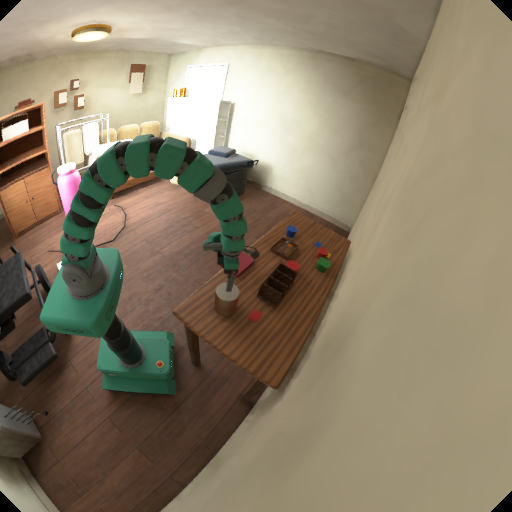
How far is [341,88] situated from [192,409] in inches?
155.93

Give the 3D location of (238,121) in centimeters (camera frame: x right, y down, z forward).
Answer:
(-32.3, -248.2, 330.7)

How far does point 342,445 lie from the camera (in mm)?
150

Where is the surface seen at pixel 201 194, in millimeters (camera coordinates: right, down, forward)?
(-133, -150, 483)

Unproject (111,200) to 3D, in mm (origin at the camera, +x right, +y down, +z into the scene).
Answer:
(-2266, -870, 2662)

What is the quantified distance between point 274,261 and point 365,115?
8.790ft

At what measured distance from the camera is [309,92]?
2.43m

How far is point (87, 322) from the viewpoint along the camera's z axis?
48.4 cm

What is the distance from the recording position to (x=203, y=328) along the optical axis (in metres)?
0.81

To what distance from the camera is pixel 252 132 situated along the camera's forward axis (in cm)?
329.7

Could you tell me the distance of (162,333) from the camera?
4.366ft

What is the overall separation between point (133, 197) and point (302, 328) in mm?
3135

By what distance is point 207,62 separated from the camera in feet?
9.33

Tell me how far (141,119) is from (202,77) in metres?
1.77

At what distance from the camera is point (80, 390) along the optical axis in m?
0.90

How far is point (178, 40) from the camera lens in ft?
6.86

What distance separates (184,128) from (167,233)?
2.60 metres

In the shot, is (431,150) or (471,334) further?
(431,150)

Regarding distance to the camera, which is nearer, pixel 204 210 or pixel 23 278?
pixel 23 278

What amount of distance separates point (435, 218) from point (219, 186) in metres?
0.46

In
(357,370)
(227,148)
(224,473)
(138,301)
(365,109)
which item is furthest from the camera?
(227,148)

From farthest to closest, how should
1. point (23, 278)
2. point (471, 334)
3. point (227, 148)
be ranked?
point (227, 148), point (23, 278), point (471, 334)

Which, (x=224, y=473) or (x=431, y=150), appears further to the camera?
(x=224, y=473)
